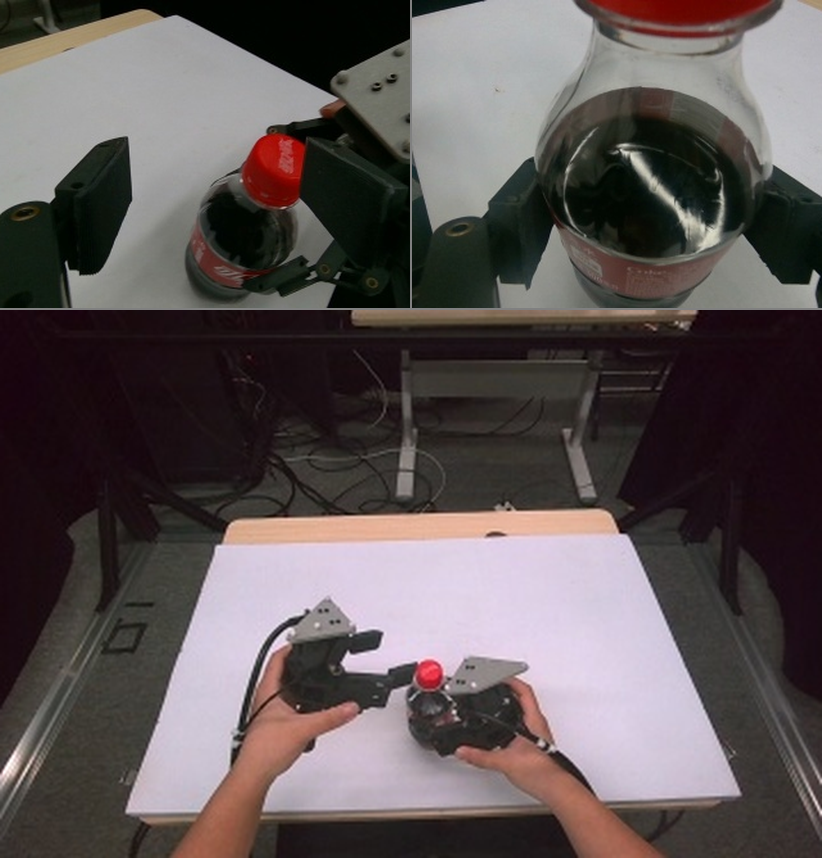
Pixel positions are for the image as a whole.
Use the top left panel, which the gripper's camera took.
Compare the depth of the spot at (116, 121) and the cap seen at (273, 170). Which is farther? That's the spot at (116, 121).
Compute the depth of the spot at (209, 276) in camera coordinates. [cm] Close to 17.6 cm.
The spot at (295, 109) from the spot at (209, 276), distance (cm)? I get 35.0 cm.
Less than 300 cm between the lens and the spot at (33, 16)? yes
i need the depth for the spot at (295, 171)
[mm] Depth: 124 mm.
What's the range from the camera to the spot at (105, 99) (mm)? The spot at (105, 99) sits about 392 mm away.
